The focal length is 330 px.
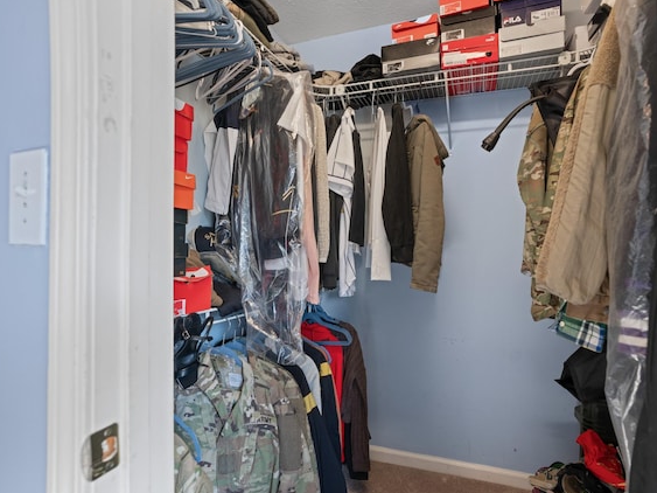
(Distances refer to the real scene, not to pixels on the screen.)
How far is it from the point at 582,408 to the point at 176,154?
69.8 inches

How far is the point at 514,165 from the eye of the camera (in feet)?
5.62

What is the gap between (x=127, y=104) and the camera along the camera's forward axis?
45 centimetres

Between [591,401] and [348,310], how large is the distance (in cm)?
124

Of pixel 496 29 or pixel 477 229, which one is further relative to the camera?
pixel 477 229

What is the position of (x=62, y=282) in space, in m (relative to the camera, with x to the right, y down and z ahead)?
(-0.31, 0.04, 0.41)

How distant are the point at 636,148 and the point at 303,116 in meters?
1.03

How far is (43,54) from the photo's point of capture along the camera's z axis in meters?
0.43

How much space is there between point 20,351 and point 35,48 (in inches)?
15.0

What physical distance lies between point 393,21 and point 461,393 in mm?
2127

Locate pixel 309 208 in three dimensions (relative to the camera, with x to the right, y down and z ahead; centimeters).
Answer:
(-7, -15, 133)

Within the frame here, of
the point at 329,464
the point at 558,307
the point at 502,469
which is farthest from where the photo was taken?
the point at 502,469

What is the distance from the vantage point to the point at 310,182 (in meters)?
1.37

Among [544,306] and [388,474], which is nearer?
[544,306]

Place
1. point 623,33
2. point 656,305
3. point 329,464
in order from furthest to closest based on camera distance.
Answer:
1. point 329,464
2. point 623,33
3. point 656,305

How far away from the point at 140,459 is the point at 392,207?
1.25 meters

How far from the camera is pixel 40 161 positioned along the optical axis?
0.43 metres

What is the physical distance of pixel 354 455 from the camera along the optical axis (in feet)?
5.46

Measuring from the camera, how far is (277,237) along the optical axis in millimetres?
1273

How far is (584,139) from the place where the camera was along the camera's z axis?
0.65 metres

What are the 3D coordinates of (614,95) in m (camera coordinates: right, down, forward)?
(0.56, -0.30, 0.63)

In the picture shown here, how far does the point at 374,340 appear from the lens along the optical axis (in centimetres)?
198

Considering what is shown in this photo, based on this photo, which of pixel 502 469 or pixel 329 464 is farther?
pixel 502 469
